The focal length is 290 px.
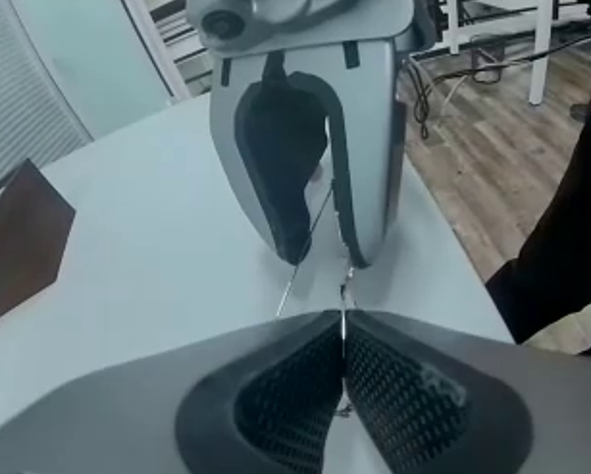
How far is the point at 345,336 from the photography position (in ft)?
0.38

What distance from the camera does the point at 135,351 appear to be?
0.20 metres

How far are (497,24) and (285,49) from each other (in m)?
2.59

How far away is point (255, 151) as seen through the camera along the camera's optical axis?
0.14m

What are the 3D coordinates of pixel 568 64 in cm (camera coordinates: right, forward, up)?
(183.7, 119.9, 108.0)

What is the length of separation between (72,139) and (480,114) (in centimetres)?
190.9

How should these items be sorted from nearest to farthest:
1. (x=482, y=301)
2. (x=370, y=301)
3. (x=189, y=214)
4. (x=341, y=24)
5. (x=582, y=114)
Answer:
(x=341, y=24) → (x=482, y=301) → (x=370, y=301) → (x=189, y=214) → (x=582, y=114)

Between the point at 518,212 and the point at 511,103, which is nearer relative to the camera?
the point at 518,212

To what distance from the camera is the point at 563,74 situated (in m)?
1.17

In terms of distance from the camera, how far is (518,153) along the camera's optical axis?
3.329 ft

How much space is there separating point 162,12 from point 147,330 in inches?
102.04

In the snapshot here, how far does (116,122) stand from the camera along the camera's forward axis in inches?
67.50

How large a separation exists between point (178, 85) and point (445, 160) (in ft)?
6.37

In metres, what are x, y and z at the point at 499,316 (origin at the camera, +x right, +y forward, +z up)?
(0.103, 0.130, -0.046)

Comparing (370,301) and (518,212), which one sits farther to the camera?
(518,212)

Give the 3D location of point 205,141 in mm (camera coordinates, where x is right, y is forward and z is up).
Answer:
(-119, 358, 119)

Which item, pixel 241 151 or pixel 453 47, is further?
pixel 453 47

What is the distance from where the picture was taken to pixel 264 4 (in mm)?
91

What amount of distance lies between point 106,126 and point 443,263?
214.1 cm

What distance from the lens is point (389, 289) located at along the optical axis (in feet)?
0.54

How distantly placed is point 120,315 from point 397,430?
222 millimetres

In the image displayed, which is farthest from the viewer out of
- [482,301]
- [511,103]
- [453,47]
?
[453,47]

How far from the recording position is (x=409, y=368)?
74 millimetres
